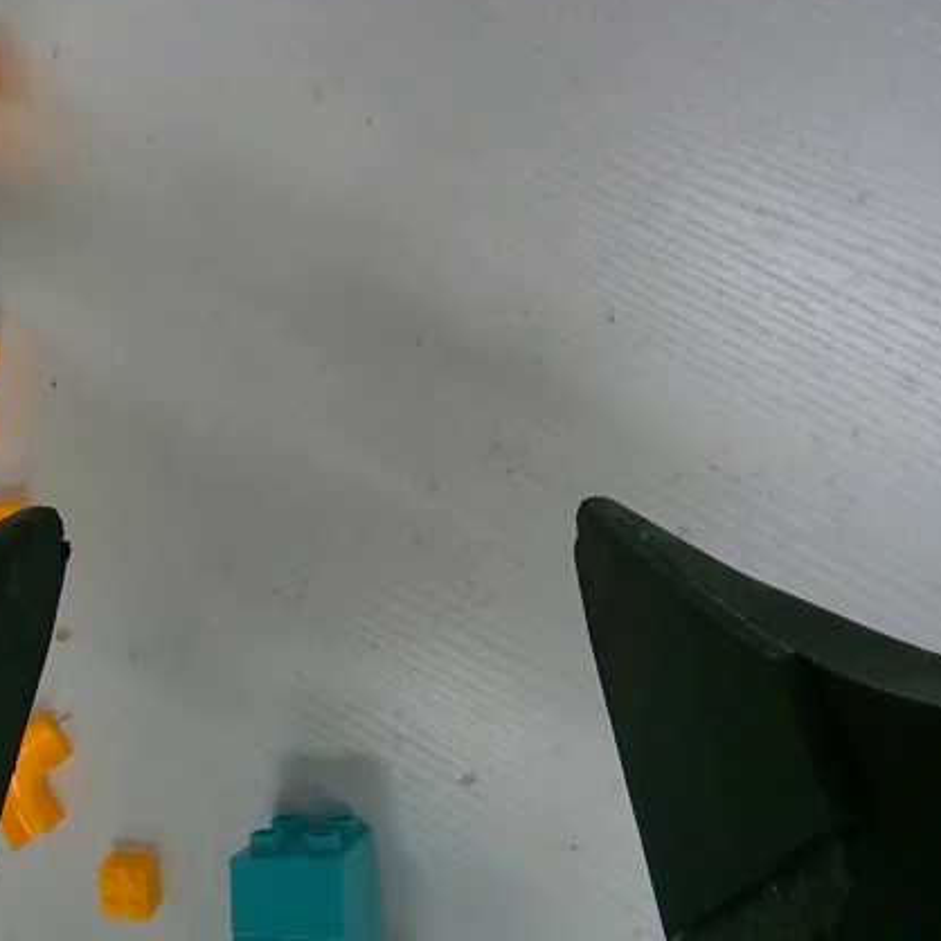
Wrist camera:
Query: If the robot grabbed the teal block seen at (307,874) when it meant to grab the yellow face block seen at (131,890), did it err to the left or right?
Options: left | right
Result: right
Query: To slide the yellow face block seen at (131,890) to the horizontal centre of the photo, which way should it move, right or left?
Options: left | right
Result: right
